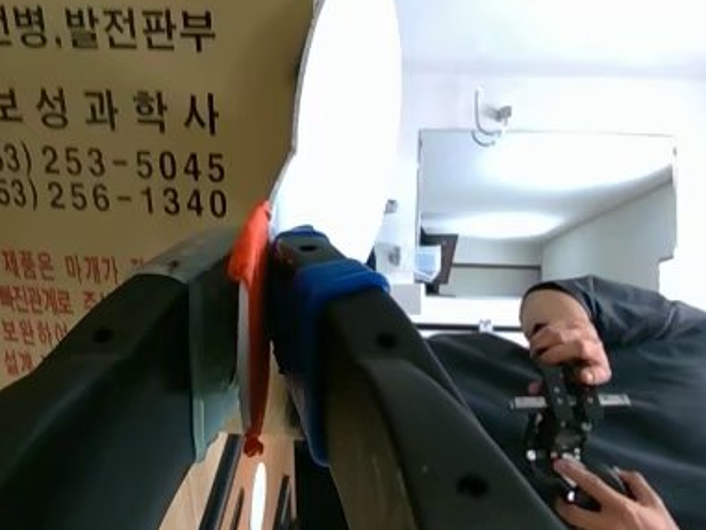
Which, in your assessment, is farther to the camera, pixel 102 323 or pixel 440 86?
pixel 440 86

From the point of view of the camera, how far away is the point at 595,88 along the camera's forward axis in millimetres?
2691

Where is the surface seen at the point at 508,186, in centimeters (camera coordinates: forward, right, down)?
(310.2, 66.1, -33.8)

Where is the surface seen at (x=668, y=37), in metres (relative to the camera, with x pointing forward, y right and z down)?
(2.378, 1.039, -0.751)

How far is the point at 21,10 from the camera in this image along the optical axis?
13.3 centimetres

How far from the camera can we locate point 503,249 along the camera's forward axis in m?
3.288

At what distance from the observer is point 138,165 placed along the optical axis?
0.481 feet

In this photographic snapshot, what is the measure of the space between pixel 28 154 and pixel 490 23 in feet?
7.817

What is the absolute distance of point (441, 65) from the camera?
268.9cm

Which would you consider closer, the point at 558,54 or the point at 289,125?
the point at 289,125

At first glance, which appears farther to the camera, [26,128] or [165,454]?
[26,128]

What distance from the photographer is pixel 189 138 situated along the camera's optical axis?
0.143 meters

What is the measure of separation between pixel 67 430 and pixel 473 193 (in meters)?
3.206

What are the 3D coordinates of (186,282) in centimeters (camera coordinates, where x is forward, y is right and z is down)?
(10.0, -2.3, 0.2)

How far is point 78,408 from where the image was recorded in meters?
0.074

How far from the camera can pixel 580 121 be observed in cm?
268.8

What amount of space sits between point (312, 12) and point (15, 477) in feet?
0.317

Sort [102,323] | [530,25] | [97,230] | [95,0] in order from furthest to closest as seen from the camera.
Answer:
[530,25] → [97,230] → [95,0] → [102,323]

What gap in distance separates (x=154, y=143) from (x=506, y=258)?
10.557ft

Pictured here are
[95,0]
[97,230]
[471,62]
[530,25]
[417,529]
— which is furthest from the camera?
[471,62]

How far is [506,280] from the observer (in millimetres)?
3258

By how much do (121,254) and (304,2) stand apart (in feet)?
0.223

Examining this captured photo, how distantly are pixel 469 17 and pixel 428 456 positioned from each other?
2426 millimetres
